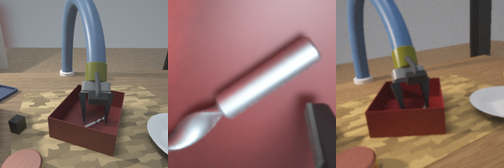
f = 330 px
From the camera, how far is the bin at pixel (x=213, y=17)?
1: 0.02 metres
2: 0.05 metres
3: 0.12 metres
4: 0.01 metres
3
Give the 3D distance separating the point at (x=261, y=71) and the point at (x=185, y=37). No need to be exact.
0.03 metres.
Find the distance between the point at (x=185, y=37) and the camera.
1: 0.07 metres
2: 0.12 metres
2
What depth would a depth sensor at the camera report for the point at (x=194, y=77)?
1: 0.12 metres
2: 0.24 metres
1
